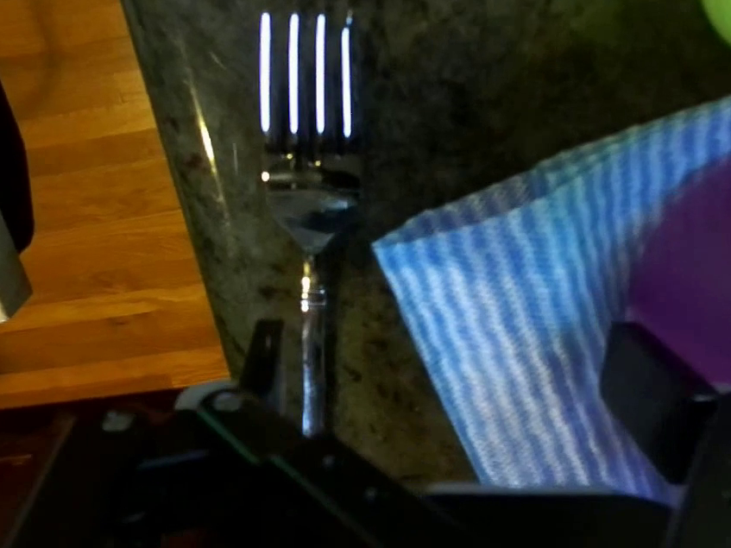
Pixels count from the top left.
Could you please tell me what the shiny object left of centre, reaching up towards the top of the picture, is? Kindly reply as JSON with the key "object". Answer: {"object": "fork"}
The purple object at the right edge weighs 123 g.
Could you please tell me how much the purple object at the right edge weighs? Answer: The purple object weighs 123 g.
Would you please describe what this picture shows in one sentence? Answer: A metal fork lies on a dark, speckled countertop beside a blue and white striped cloth, with black gripper parts in the foreground and a wooden surface at the left.
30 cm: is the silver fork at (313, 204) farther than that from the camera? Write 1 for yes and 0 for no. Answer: 0
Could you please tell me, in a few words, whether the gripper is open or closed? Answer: The gripper is open.
